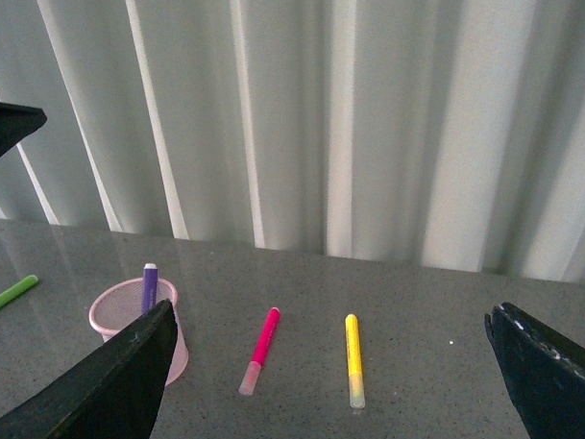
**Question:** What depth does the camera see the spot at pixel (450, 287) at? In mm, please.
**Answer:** 576 mm

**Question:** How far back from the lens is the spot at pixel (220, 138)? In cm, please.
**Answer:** 66.0 cm

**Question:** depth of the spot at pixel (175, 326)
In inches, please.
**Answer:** 4.0 in

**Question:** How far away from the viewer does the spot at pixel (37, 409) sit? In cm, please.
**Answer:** 6.3 cm

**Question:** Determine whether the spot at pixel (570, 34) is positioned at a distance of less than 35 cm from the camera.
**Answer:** no

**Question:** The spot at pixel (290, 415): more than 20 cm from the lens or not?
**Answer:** yes

